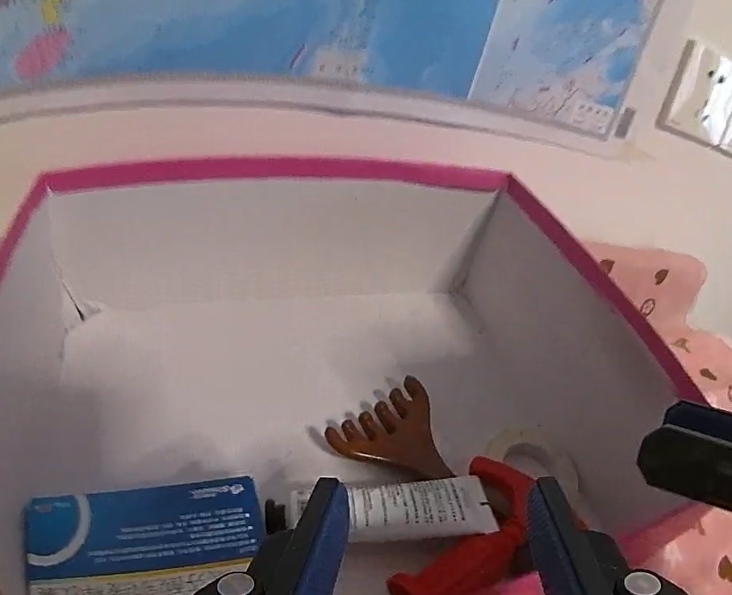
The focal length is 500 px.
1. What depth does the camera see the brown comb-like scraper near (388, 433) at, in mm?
252
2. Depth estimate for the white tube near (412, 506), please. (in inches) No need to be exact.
8
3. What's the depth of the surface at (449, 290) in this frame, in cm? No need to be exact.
36
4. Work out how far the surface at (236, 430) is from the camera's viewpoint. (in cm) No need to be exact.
24
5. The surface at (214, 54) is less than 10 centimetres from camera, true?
no
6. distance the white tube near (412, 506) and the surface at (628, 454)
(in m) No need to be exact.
0.11
